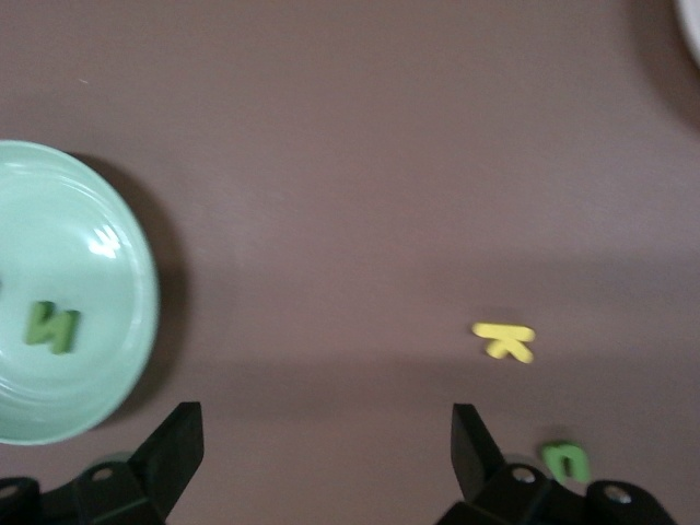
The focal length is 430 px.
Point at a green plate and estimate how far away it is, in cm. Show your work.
Position in the image: (79, 281)
Opposite edges: (79, 162), (79, 432)
Apparent size = 432 - 162 = 270 px
Actual size ≈ 17.2 cm
Distance = focal length · actual size / apparent size = 430 · 17.2 / 270 = 27.4 cm
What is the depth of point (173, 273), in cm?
28.6
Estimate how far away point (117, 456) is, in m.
0.29
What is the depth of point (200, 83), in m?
0.28
